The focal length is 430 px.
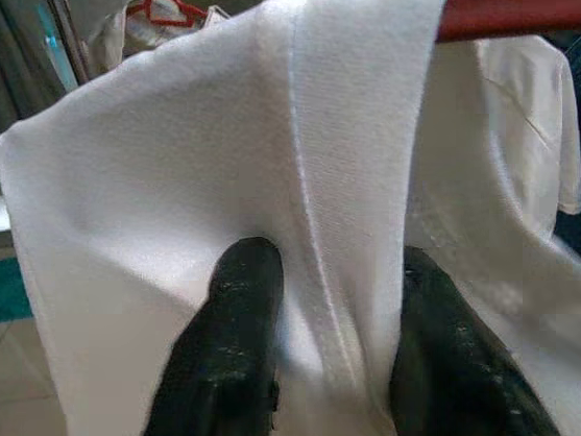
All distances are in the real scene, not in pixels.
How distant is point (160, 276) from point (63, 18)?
1.548ft

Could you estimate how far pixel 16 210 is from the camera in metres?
0.130

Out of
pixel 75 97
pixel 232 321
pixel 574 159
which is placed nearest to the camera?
pixel 232 321

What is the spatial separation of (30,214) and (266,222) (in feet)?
0.283

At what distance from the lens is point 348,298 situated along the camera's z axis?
0.248 ft

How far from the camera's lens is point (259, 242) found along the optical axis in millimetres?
81

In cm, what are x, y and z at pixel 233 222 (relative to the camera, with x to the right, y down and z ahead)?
(-1.3, 0.1, 9.4)

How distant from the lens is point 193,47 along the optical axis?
75 mm

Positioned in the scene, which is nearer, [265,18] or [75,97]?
[265,18]

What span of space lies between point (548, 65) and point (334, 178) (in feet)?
1.618

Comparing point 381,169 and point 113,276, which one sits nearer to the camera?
point 381,169

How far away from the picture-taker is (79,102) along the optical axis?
104 millimetres

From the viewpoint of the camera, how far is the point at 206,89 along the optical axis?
77mm

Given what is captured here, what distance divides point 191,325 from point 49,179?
0.272ft

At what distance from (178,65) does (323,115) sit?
0.032 m

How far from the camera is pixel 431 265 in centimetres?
7.3

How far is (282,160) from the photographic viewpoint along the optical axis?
72mm

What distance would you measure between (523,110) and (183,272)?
1.564ft

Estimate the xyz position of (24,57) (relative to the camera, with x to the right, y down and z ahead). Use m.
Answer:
(-0.656, -0.395, 1.047)

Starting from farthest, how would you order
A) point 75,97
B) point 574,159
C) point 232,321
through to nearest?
1. point 574,159
2. point 75,97
3. point 232,321

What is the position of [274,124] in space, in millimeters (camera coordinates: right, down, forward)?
(-3, -15, 70)

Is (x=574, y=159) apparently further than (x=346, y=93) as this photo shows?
Yes

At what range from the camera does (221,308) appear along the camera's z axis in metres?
0.064
